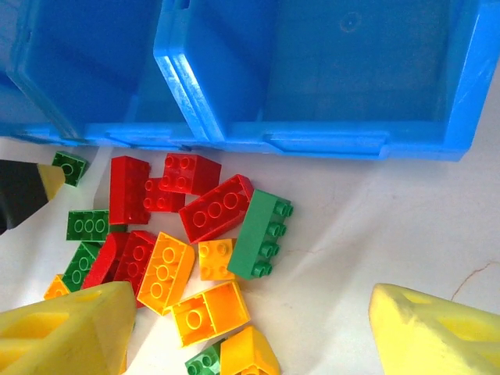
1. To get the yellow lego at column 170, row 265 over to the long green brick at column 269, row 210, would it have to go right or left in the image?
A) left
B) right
B) right
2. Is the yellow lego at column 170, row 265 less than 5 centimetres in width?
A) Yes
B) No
A) Yes
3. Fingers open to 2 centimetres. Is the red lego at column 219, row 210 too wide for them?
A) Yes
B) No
A) Yes
